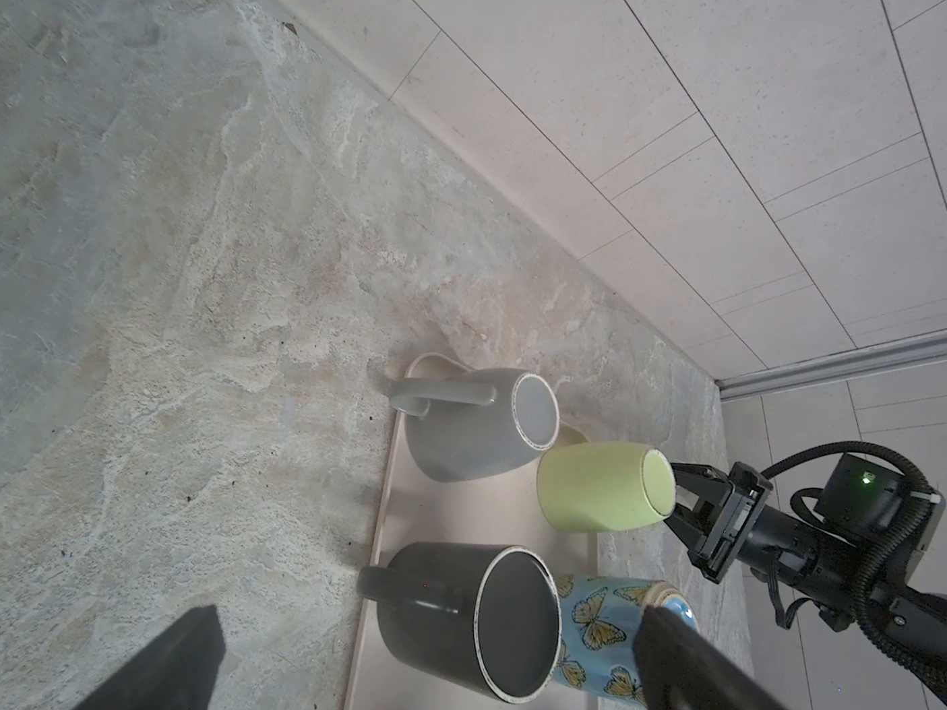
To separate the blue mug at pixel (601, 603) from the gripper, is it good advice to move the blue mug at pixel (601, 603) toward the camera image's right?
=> yes
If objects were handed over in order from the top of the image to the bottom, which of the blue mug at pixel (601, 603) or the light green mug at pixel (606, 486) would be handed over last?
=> the blue mug
